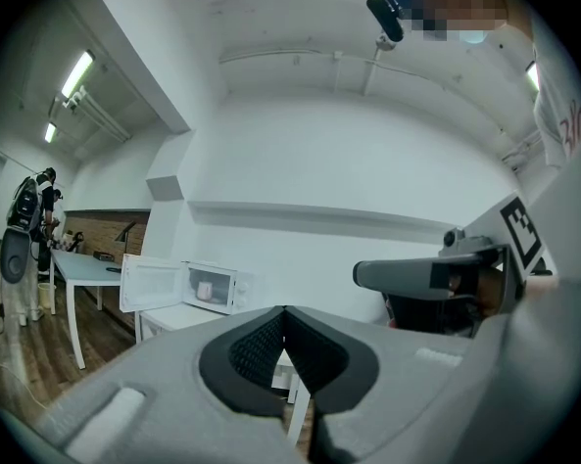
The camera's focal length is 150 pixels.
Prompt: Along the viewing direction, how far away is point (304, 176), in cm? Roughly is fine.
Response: 104 cm

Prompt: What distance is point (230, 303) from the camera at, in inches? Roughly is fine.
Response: 27 in

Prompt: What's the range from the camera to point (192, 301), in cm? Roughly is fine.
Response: 71 cm

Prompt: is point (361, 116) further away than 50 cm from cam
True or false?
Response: True

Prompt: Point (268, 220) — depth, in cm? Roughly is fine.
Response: 115 cm

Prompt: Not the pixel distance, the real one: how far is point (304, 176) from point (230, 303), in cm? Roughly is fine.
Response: 95 cm

